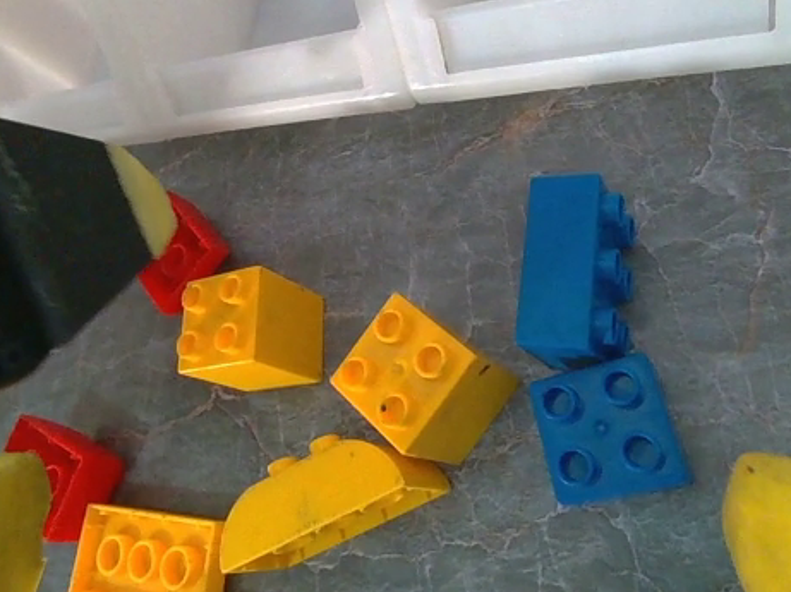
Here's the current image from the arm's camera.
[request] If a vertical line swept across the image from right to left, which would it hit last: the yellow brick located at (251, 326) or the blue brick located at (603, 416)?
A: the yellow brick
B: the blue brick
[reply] A
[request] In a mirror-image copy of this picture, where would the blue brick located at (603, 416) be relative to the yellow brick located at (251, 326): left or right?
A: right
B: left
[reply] B
